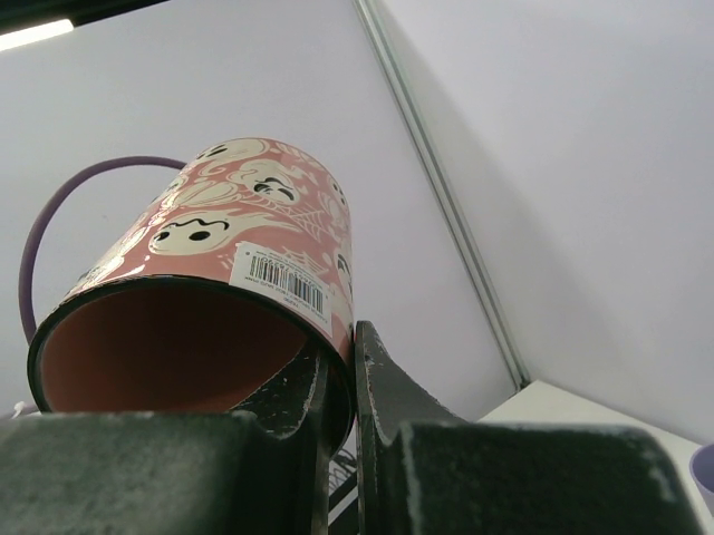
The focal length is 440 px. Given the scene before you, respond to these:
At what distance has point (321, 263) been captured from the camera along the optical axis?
0.12 meters

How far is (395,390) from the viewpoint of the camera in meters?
0.09

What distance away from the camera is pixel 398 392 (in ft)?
0.29

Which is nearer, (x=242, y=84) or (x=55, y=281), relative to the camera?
(x=55, y=281)

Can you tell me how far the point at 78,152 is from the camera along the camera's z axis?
679 millimetres

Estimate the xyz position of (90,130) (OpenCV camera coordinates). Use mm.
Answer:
(-420, -222, 683)

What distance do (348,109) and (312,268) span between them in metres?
0.76

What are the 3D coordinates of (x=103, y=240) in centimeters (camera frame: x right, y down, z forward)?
(-40.8, -5.0, 69.8)

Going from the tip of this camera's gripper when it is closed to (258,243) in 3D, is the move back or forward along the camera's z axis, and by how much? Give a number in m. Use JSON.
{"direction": "back", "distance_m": 0.035}

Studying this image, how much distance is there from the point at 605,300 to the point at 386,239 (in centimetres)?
38.9

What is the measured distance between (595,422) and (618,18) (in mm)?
592

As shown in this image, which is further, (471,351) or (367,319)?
(471,351)

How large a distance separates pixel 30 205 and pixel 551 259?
0.82 m

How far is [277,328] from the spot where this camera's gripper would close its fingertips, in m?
0.04

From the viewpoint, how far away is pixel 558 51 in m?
0.53

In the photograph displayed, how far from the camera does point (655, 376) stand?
0.62 m

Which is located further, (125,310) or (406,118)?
(406,118)

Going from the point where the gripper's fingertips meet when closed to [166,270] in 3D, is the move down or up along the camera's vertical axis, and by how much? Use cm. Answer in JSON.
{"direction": "up", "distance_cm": 2.0}

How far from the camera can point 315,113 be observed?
79.5 cm

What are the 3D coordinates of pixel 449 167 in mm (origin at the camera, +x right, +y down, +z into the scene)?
(179, -201, 846)

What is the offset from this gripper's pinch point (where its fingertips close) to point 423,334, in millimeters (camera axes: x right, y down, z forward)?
(138, 109, 735)

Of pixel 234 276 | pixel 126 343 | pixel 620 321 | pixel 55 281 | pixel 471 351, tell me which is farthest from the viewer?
pixel 471 351

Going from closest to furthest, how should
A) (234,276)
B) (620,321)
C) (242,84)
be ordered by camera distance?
(234,276), (620,321), (242,84)

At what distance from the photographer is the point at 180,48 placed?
0.72m

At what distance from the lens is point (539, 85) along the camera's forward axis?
578mm

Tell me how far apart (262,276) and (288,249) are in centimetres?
1.6

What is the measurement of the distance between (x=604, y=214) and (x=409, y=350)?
44.1 cm
